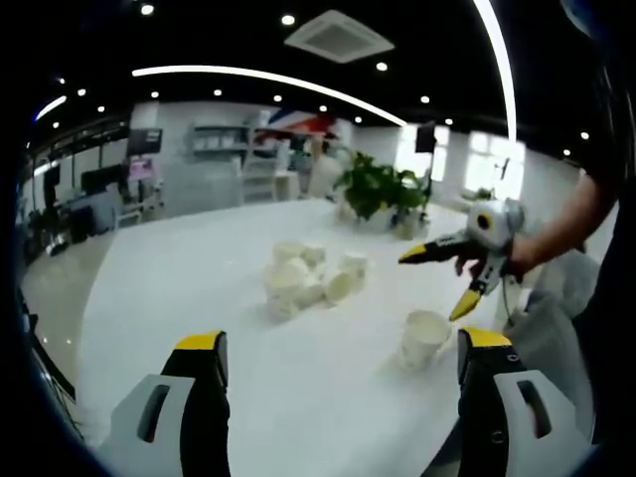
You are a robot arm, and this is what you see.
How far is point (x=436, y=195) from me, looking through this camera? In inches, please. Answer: about 195.1 inches
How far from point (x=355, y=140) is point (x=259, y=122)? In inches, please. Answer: about 122.1 inches
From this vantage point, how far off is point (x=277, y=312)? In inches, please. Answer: about 14.0 inches
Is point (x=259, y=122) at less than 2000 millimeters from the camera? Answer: no
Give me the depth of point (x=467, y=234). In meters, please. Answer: about 0.293 meters
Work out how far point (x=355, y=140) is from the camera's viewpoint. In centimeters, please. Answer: about 615.8 centimeters
